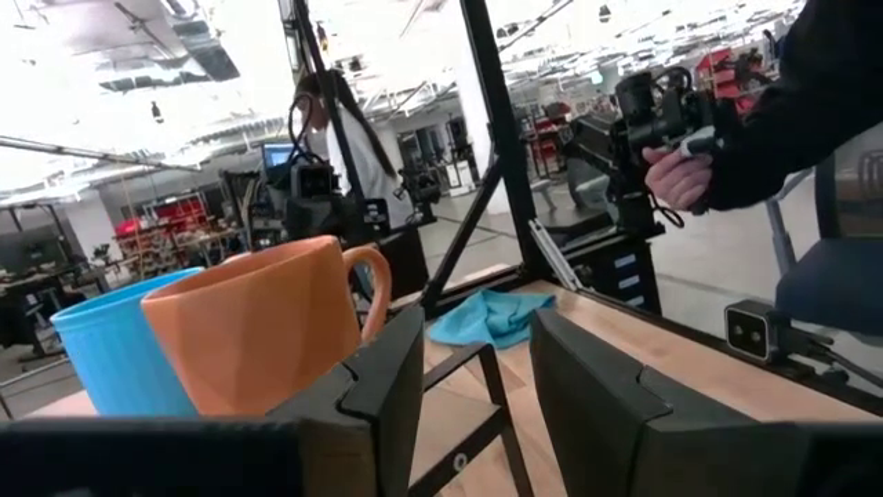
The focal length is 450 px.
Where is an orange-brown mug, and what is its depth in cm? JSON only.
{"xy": [253, 322], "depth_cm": 17.7}
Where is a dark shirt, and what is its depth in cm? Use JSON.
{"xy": [782, 133], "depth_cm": 57.0}
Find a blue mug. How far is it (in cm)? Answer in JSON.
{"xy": [133, 387], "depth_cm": 26.6}
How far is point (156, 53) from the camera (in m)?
4.746
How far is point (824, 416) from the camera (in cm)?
34.4
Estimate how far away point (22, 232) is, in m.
4.907
